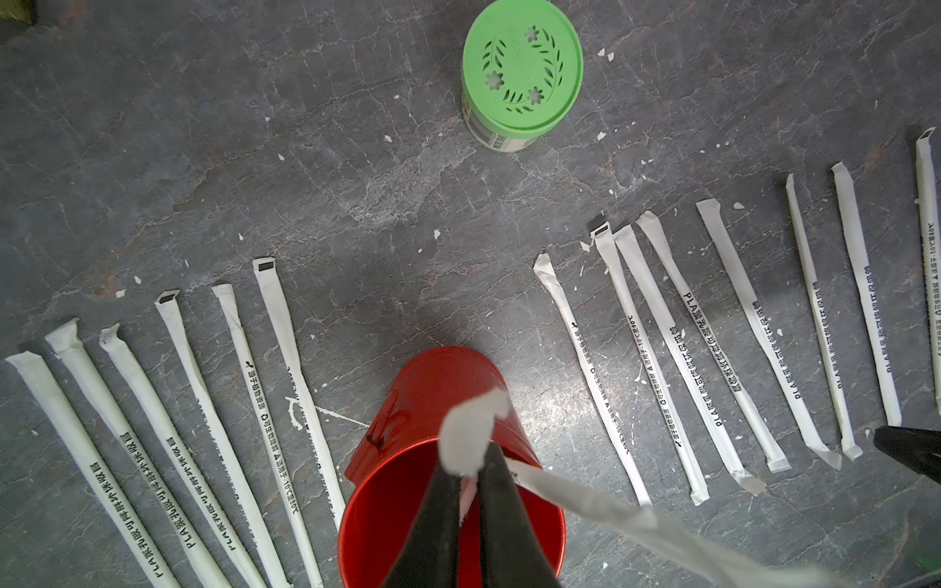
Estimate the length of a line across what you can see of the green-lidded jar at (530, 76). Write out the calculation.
Real span: about 6.7 cm
Edges: (462, 76), (582, 76)
Span in pixels = 582 - 462 = 120 px
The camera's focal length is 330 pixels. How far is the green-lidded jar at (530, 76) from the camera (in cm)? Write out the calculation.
Distance from the camera = focal length * real span / span in pixels = 330 * 6.7 / 120 = 18.4 cm
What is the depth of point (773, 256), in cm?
25.9
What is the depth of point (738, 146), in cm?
24.9
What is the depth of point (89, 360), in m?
0.222
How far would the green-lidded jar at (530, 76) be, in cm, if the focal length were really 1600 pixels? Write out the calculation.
Distance from the camera = focal length * real span / span in pixels = 1600 * 6.7 / 120 = 89.3 cm
